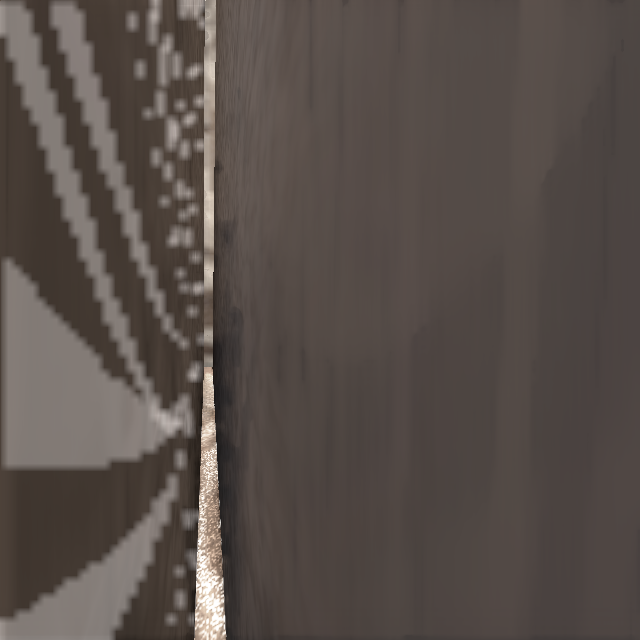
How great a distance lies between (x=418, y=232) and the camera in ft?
0.209

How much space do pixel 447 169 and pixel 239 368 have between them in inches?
16.26

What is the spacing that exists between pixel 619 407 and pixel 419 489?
1.87 inches

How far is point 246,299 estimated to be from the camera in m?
0.342

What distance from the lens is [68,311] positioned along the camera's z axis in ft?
0.177

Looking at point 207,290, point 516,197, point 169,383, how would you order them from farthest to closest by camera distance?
1. point 207,290
2. point 169,383
3. point 516,197

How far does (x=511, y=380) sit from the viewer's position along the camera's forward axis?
0.145 feet

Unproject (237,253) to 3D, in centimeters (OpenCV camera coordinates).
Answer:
(-15.7, -12.6, 44.7)

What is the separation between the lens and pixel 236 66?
1.570ft

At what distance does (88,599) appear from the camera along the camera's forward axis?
64mm

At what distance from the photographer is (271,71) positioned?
213 mm

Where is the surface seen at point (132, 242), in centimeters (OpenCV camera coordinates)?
(-7.9, -3.3, 10.0)

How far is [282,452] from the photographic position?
17.7 cm

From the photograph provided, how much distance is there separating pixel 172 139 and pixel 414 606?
0.322m

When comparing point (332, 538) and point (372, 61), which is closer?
point (372, 61)

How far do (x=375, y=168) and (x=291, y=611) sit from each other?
25.9 centimetres

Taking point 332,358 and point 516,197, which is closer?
point 516,197

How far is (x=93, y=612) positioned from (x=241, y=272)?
14.61 inches

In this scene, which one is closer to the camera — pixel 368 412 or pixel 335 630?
pixel 368 412

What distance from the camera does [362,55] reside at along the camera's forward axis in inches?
3.43

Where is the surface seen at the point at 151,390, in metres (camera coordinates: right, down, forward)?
(-0.097, 0.040, 0.135)

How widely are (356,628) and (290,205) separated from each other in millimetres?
211

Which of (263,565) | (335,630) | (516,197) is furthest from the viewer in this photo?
(263,565)
